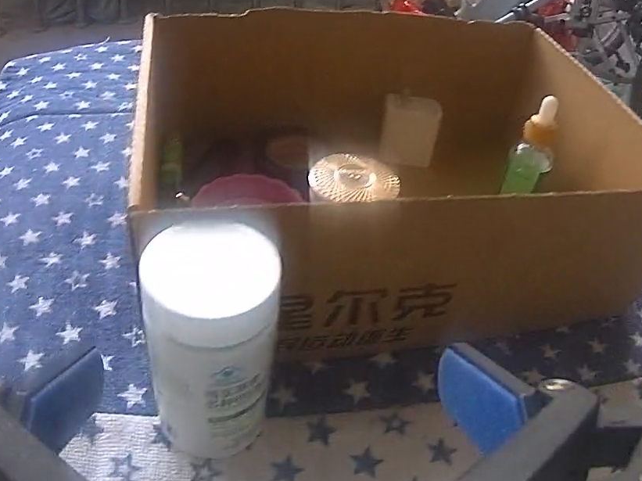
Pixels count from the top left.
> Suppose the cardboard box @ (450, 262) and a cup placed at the exact middle of the image trade positions. Which way does the cup travel, right or left?
right
> To shove the cardboard box @ (450, 262) toward the middle of the image, which side of it do you press on, left or right?
right
> If the arm carries something sideways from the white bottle @ (207, 276) to the green bottle @ (532, 156), which direction does it move across the picture, left or right?
right
